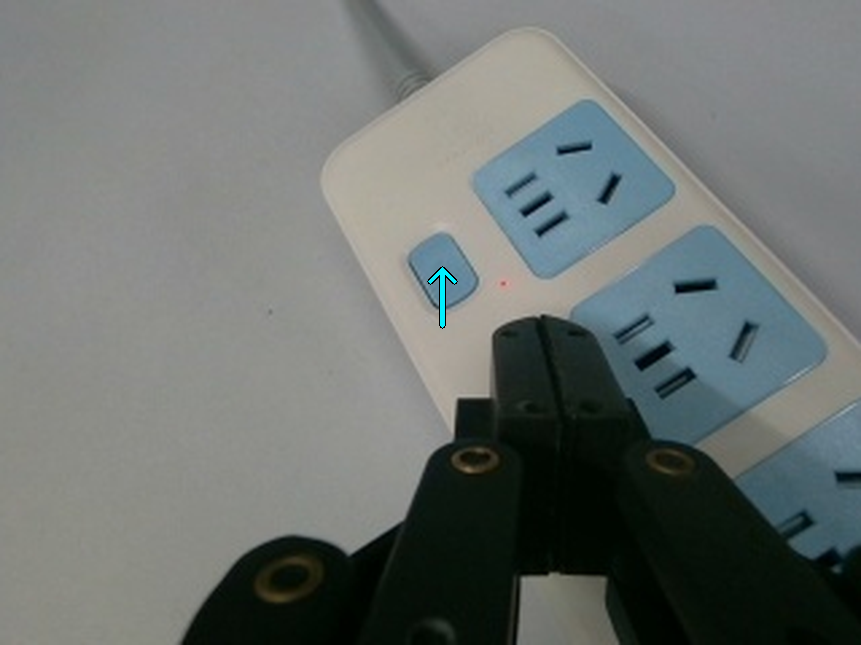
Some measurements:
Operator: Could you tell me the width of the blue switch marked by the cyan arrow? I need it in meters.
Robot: 0.011m
